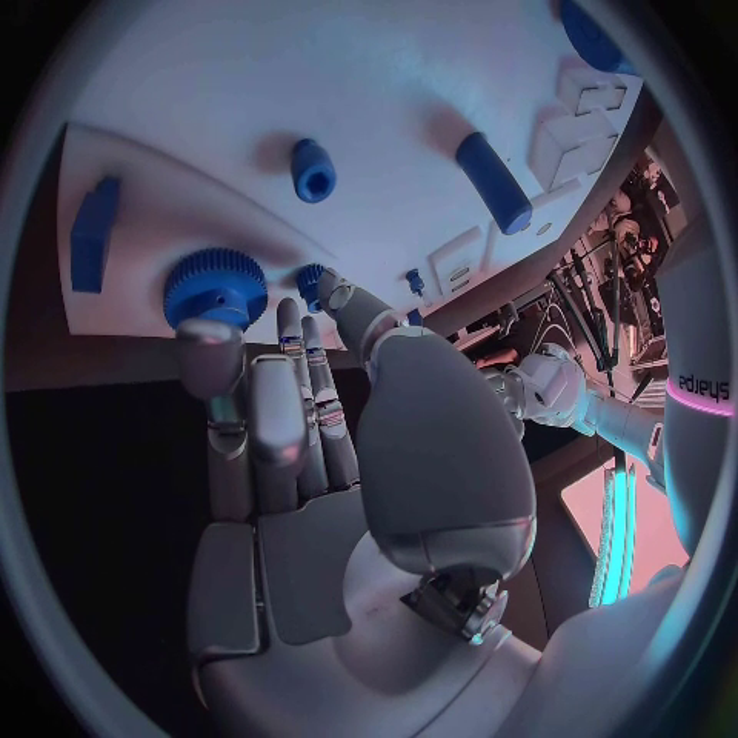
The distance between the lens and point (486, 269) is 0.235 meters.
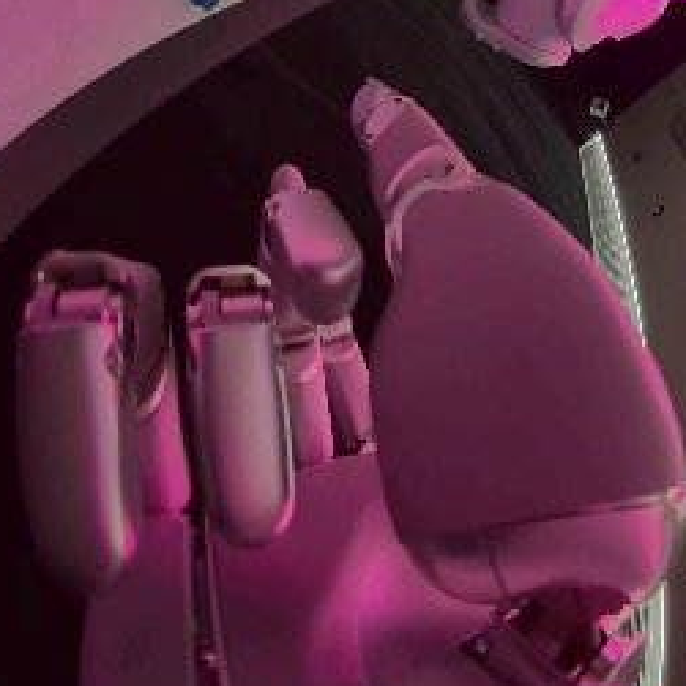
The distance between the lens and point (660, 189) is 1.534 meters.
